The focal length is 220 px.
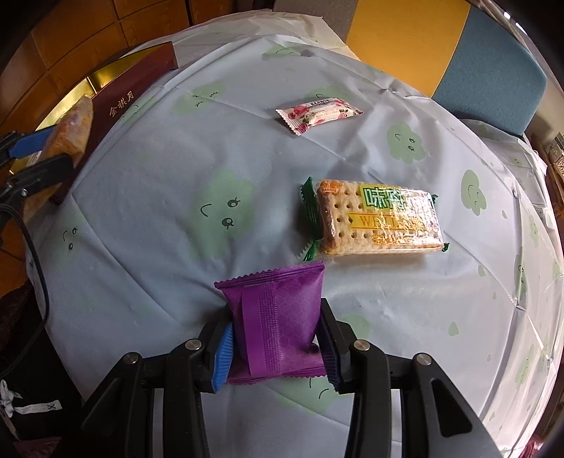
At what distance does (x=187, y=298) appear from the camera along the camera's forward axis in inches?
4.71

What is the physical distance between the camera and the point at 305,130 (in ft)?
0.53

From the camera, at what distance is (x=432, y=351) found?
11.1 cm

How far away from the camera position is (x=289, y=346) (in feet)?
0.30

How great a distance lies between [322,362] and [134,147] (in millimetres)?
230

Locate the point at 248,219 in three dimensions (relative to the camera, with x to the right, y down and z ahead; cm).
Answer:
(-1.8, -1.7, 13.8)

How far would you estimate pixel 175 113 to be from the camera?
0.567ft

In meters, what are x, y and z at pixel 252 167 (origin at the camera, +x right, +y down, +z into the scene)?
(-0.018, -0.058, 0.152)

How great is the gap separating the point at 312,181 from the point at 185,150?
4.19 inches

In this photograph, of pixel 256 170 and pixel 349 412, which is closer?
pixel 349 412

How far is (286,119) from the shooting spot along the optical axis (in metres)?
0.16

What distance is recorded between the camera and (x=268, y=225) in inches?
5.42

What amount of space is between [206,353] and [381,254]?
0.358 feet

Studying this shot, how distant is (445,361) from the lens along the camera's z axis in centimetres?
10.8

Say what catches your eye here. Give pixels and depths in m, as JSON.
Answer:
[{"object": "green-edged cracker pack", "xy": [379, 221], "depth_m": 0.123}, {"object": "pink floral candy wrapper", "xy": [319, 112], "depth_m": 0.160}, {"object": "purple foil snack packet", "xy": [277, 322], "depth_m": 0.093}]

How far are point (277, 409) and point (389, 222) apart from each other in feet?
0.43

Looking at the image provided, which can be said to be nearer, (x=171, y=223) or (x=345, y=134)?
(x=171, y=223)
